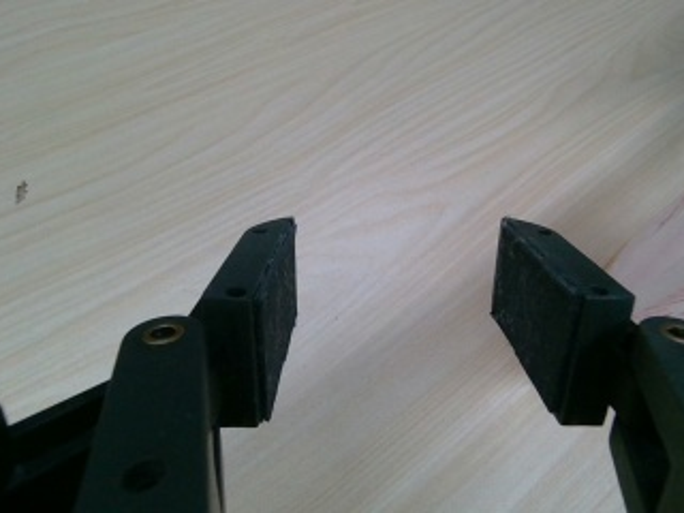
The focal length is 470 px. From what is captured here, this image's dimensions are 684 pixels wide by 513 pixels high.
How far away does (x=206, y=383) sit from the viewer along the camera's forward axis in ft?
0.215

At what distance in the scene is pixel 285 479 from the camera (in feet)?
0.621

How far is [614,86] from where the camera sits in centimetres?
32.9

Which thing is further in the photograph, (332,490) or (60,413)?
(332,490)

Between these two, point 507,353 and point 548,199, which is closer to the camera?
point 507,353

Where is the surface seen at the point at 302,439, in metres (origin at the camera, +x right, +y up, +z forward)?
(-0.016, -0.077, 0.197)

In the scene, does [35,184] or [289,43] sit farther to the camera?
[289,43]

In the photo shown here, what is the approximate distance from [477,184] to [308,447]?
175 millimetres

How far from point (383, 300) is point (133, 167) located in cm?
16.4

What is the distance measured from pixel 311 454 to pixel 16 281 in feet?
0.545

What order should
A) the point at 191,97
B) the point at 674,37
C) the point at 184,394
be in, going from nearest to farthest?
the point at 184,394, the point at 191,97, the point at 674,37

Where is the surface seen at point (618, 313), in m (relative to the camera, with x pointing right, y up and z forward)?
(0.046, -0.009, 0.074)

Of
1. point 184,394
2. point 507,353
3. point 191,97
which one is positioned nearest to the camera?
point 184,394

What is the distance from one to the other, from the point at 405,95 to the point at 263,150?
0.106 meters

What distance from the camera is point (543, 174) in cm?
28.1

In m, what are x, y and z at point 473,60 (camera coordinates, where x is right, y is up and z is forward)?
(0.098, 0.145, 0.337)

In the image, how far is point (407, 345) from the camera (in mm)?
221

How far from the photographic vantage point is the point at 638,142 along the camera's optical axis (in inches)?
11.79

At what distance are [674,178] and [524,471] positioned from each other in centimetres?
21.5

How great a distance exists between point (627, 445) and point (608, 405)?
1.2 centimetres

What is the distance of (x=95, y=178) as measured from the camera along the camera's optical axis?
0.880 feet

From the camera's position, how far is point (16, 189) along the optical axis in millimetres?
262

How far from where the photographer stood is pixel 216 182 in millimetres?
269
